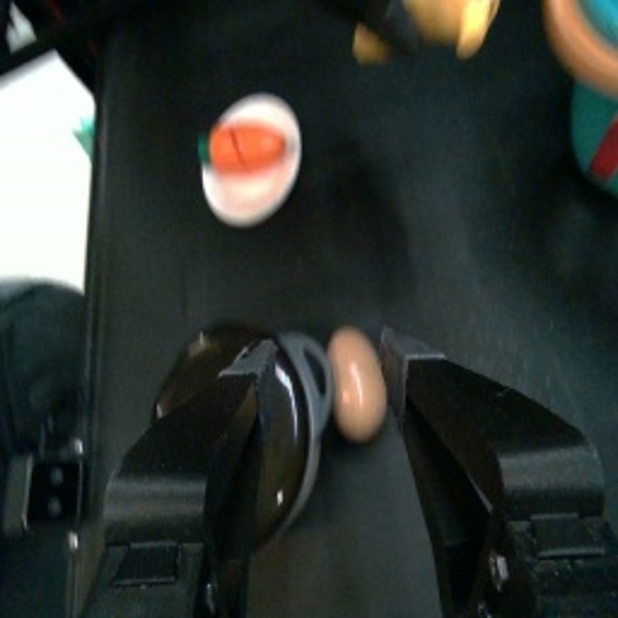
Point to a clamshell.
No clamshell in view, so I can't say.
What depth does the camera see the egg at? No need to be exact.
Somewhere near 269 mm.
